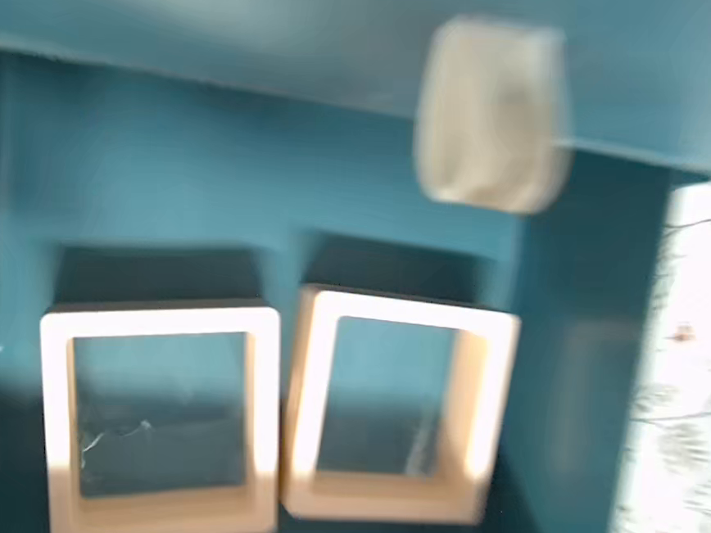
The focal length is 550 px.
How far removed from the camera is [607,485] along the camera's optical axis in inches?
8.29

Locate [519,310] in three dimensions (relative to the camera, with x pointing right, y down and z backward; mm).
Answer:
(67, 19, -252)

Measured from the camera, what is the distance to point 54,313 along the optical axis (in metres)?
0.18

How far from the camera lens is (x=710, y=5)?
0.08 m

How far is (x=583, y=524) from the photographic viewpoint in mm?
216

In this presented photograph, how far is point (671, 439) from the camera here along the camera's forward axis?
0.34 meters

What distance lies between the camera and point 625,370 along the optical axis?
0.687 feet

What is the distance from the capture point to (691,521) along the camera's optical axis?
1.140 ft

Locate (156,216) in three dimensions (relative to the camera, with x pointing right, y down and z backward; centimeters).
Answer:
(-7.8, -1.8, -20.4)

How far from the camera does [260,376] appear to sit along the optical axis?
0.670 feet

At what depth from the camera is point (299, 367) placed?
21.2 centimetres
